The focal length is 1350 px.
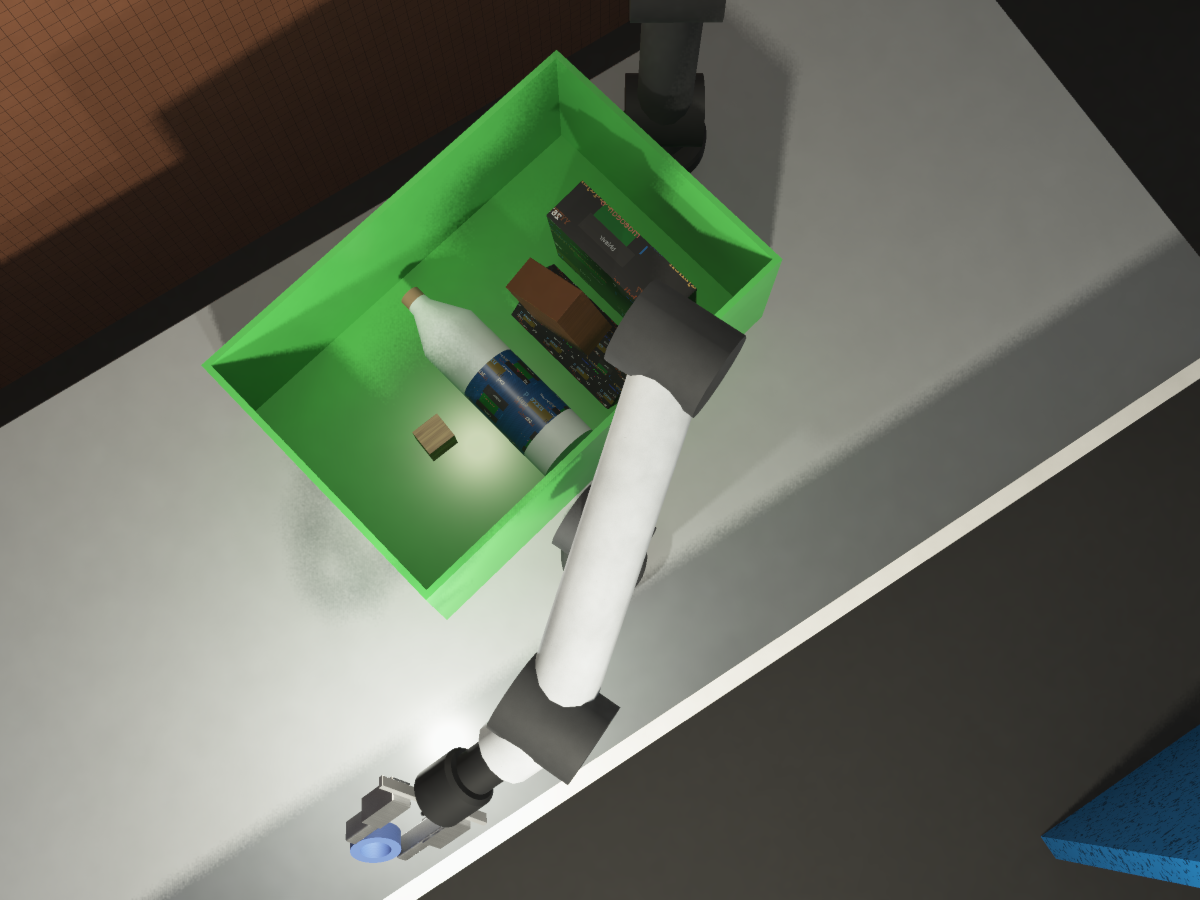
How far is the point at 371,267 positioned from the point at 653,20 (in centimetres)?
50.5

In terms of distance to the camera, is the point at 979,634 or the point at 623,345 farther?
the point at 979,634

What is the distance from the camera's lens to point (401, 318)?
1882mm

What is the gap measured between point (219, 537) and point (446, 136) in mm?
1118

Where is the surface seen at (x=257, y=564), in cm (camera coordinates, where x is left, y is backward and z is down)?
(45.7, -180.7, 15.3)

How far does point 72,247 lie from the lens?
2250 mm

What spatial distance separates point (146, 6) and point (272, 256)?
0.774m

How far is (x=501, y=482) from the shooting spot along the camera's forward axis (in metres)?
1.829

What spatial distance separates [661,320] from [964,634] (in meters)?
1.458

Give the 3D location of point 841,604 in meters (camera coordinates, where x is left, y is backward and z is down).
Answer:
(-0.284, -1.593, 0.182)

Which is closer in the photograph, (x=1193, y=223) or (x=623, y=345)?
(x=623, y=345)

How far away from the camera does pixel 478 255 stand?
1903 millimetres

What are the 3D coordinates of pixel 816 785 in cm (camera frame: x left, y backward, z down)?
(-37.7, -235.8, 58.4)

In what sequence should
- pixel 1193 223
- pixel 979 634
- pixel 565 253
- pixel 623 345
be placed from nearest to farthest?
pixel 623 345
pixel 565 253
pixel 979 634
pixel 1193 223

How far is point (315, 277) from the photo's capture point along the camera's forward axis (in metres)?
1.678

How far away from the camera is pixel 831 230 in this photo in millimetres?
1914

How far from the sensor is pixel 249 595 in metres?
1.797

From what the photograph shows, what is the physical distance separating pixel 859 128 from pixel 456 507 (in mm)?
793

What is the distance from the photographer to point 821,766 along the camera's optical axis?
2365 mm

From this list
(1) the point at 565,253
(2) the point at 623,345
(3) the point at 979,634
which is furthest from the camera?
(3) the point at 979,634

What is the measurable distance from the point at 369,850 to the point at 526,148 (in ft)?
3.183

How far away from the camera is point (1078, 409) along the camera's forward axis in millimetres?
1854
